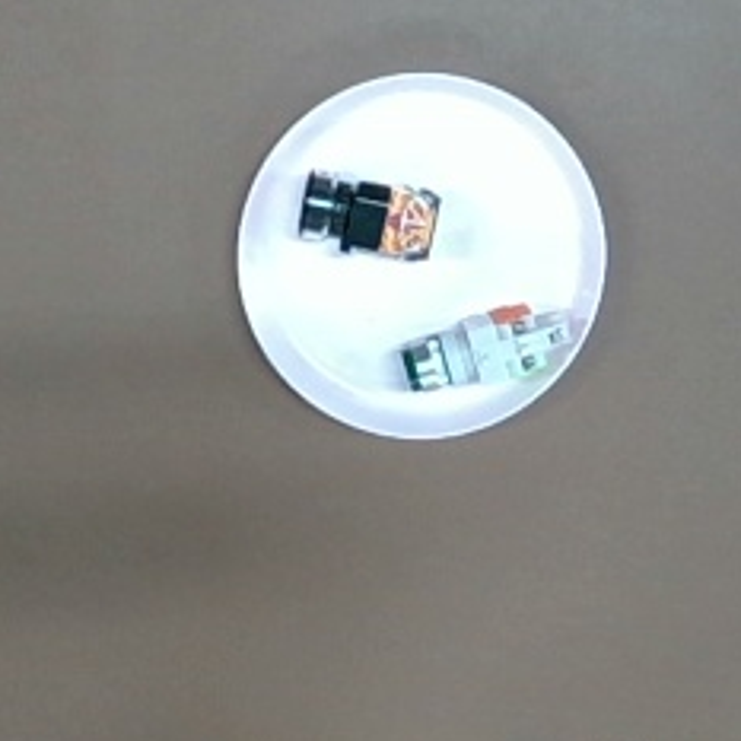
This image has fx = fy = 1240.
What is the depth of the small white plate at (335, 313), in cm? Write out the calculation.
Physical size: about 18.6 cm
Opposite edges: (240, 256), (605, 256)
Apparent size = 605 - 240 = 365 px
Depth = focal length * physical size / apparent size = 1240 * 18.6 / 365 = 63.2 cm
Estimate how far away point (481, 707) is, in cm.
67.6
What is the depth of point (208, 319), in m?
0.65
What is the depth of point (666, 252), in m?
0.63
